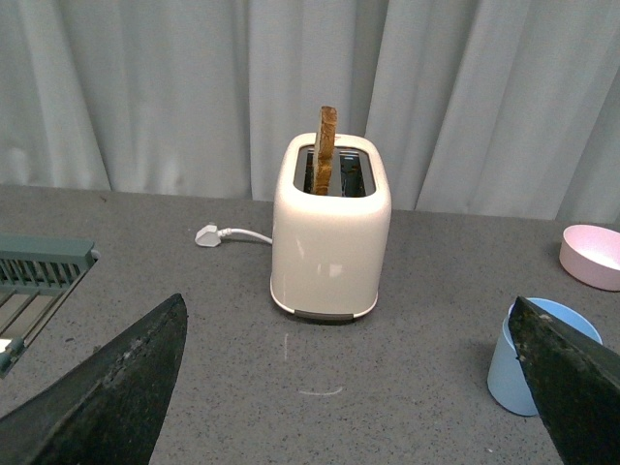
Tell me the distance between the camera and the white plug @ x=209, y=236. (Unit: m)

0.594 meters

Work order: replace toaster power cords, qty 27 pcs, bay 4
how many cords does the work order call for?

It calls for 27 pcs.

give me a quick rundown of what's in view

A cream toaster with a brown slice sticking out of it stands on a dark grey counter, with a white plug and cord beside it. There's a grey-green rack at the left edge, and a light blue cup and a pink item on the right. Grey curtains hang behind, and two dark gripper fingers show at the lower edges.

Guess how far the grey rack @ x=33, y=282 is from the lens. (Unit: m)

0.591 meters

I want to know how far the spot at pixel x=477, y=180 is from the camera. (Unit: m)

0.677 meters

Next: depth of the spot at pixel x=91, y=170 minus depth of the spot at pixel x=42, y=326. (Unit: m)

0.259 meters

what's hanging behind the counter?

Grey curtains hang behind it.

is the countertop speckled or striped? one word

Speckled

